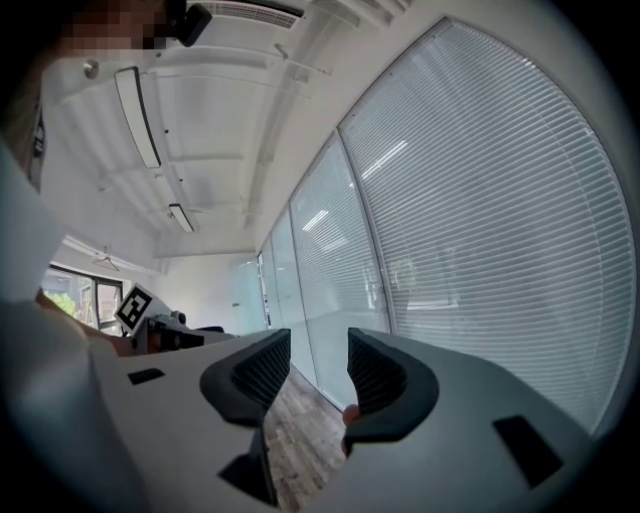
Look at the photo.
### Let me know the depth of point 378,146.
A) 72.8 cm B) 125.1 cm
A) 72.8 cm

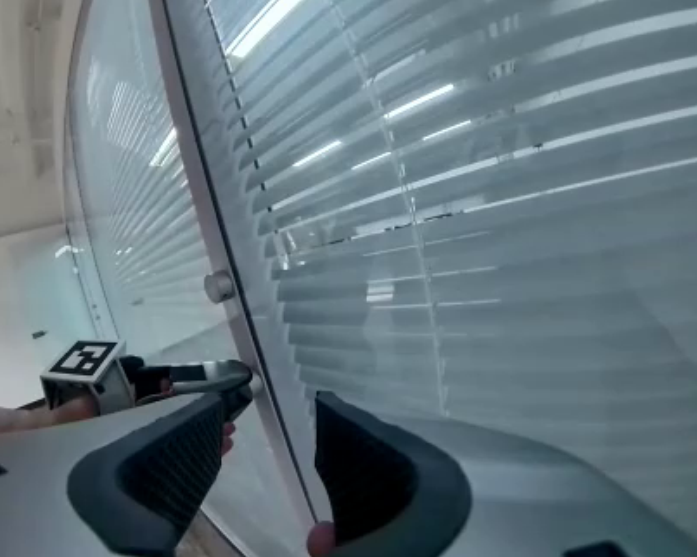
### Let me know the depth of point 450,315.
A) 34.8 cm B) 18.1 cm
B) 18.1 cm

